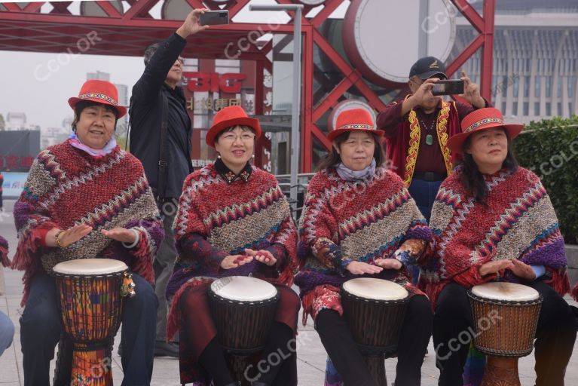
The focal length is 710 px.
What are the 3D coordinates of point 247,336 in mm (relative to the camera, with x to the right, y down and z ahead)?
(-194, 672, 3336)

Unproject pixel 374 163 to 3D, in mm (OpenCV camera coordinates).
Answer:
(456, -154, 3785)

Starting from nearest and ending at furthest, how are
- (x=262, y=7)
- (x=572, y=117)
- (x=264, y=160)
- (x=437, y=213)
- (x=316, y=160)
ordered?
(x=437, y=213)
(x=572, y=117)
(x=262, y=7)
(x=316, y=160)
(x=264, y=160)

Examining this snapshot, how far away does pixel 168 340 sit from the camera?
3.65m

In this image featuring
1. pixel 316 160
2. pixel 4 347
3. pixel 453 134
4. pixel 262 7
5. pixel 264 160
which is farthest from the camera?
pixel 264 160

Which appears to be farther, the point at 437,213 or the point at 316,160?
the point at 316,160

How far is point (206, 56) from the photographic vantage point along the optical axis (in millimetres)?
19906

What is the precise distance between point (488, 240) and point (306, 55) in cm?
1162

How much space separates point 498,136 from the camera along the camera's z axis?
375 cm

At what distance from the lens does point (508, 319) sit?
3.38 metres

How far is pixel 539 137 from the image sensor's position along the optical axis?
25.6 ft

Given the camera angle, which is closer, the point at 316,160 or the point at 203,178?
the point at 203,178

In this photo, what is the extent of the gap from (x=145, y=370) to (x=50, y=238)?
763 millimetres

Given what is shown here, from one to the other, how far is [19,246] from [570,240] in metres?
6.05

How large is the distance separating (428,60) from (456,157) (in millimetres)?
806

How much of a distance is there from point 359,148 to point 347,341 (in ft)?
3.32

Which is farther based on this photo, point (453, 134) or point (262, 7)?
point (262, 7)

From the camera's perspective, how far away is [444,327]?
3.57 m

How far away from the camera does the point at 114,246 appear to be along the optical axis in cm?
362

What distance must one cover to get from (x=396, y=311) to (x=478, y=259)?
563 mm

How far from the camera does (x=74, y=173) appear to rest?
3576 mm

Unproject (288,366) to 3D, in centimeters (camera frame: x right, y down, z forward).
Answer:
(0, 84, 345)

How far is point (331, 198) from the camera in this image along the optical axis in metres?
3.75
